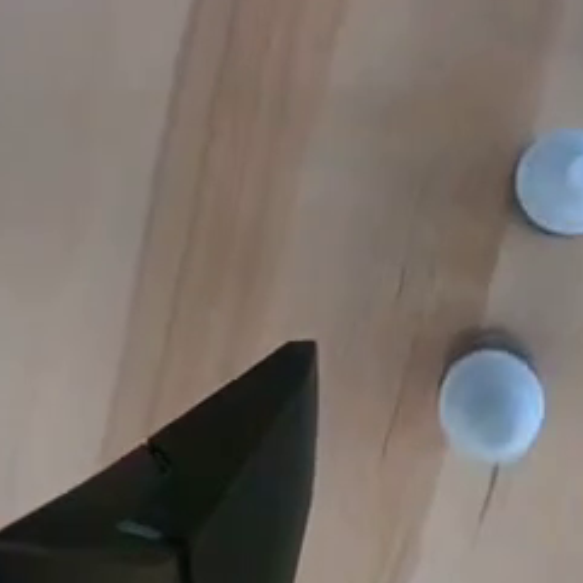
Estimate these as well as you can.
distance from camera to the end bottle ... 0.125 m
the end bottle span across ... 0.017 m
